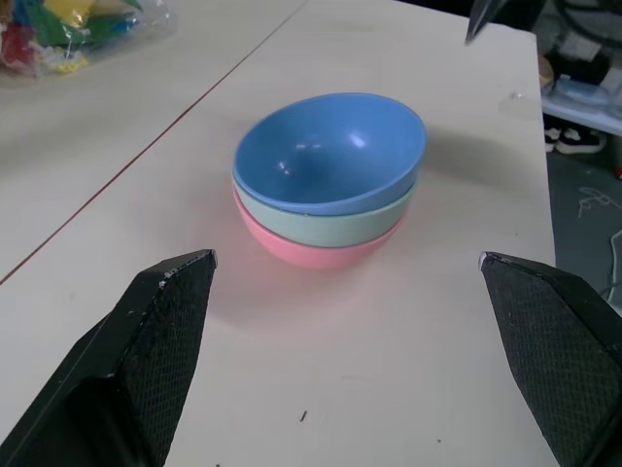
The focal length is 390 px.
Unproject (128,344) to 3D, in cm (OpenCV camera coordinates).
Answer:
(-2.9, 1.8, 6.1)

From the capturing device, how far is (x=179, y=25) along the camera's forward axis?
0.506 metres

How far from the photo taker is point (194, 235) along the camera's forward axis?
0.288m

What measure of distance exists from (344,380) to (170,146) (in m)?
0.257

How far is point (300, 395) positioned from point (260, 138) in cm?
17.9

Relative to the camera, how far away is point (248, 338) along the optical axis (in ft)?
0.794

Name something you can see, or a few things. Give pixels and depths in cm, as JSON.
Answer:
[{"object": "pink bowl", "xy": [311, 251], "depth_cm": 23.5}, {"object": "green bowl", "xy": [335, 227], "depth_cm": 22.0}]

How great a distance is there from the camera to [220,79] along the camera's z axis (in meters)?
0.439

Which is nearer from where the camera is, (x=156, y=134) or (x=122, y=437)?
(x=122, y=437)

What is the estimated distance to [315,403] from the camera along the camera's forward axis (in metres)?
0.221

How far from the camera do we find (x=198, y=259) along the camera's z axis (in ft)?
0.298

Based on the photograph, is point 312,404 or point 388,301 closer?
point 312,404

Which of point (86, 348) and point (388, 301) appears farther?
point (388, 301)

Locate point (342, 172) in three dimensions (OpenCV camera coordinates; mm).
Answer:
(26, -50, 314)

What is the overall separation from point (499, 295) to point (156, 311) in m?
0.076

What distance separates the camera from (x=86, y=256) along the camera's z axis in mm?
267

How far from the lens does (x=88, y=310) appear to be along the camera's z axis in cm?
24.2

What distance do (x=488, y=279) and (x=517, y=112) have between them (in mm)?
450
